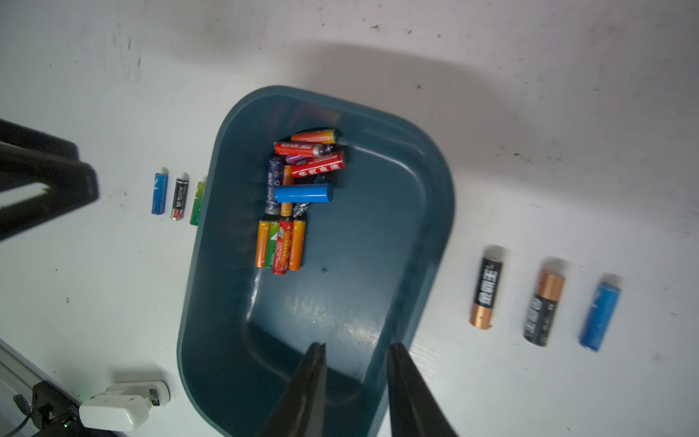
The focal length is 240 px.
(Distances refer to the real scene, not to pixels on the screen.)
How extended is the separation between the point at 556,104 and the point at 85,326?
56.3 centimetres

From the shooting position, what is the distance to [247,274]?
0.777 feet

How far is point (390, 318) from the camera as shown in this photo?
0.206 meters

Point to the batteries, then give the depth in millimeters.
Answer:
(295,197), 203 millimeters

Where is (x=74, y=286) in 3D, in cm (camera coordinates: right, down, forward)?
(-37.4, 8.7, 33.2)

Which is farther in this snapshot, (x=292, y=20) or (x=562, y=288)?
(x=292, y=20)

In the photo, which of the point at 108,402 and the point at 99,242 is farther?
the point at 99,242

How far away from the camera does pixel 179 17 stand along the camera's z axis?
0.244 meters

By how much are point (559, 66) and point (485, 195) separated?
3.48 inches

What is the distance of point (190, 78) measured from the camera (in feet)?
0.809

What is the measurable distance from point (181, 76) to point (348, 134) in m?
0.193

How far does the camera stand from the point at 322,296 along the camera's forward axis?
222 millimetres

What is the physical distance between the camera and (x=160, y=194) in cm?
26.7

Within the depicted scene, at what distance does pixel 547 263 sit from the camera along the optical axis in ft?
0.565

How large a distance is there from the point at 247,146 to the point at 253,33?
0.108 metres

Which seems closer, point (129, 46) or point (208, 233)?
point (208, 233)

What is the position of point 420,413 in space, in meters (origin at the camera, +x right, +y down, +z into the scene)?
(0.018, 0.046, 0.061)

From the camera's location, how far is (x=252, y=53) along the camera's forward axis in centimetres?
22.4
